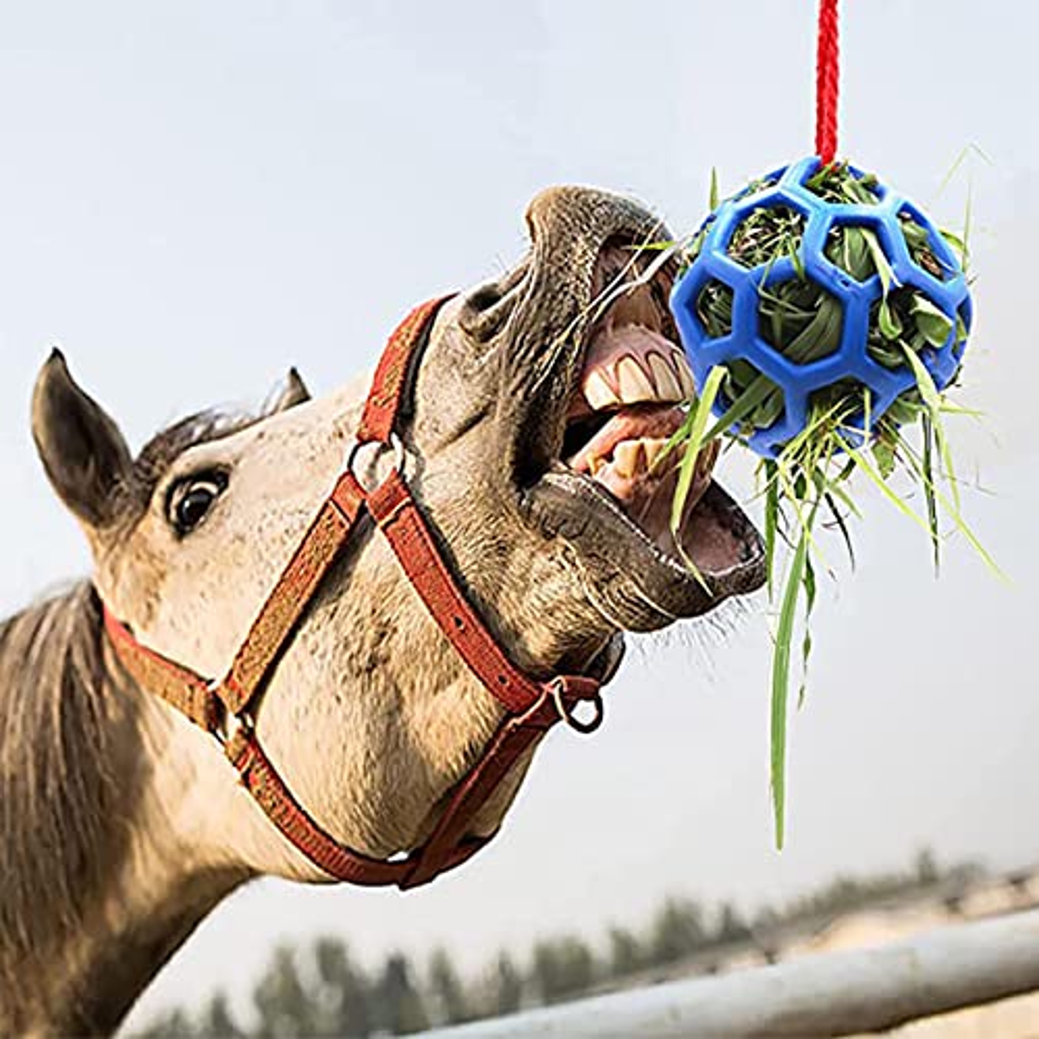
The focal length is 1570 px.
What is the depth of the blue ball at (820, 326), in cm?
76.8
